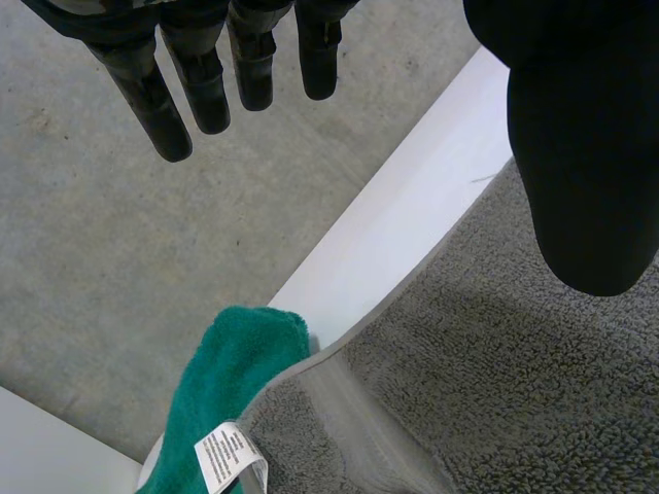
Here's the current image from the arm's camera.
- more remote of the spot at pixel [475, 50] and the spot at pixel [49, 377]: The spot at pixel [475, 50]
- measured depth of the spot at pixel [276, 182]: 64.6 centimetres
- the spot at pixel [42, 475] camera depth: 47.6 centimetres
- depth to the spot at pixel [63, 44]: 54.4 centimetres
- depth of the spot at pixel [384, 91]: 68.2 centimetres
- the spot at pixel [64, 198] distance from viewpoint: 56.2 centimetres
